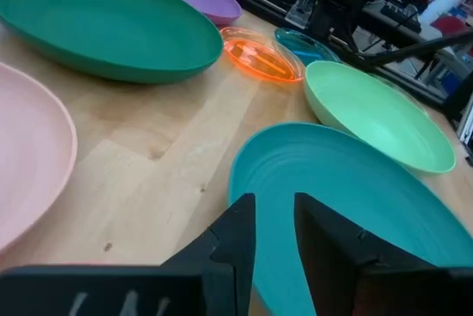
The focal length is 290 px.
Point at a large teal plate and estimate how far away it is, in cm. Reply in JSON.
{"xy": [144, 41], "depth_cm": 36.7}
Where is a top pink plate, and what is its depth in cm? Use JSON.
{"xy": [18, 127], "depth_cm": 21.1}
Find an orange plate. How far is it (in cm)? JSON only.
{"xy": [259, 56], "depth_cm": 47.9}
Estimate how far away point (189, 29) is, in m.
0.41
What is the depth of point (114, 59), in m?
0.32
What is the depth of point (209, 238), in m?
0.07
